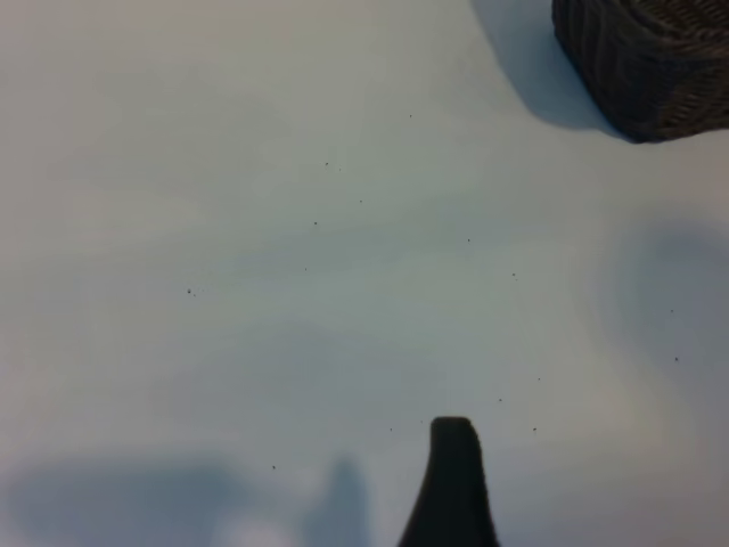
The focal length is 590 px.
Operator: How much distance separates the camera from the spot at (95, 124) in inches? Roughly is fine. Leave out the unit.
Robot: 19
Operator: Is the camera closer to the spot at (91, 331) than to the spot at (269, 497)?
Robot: no
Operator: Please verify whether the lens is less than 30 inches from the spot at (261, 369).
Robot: yes
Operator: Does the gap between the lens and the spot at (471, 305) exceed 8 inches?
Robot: yes
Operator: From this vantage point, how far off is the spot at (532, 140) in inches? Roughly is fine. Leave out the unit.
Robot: 19
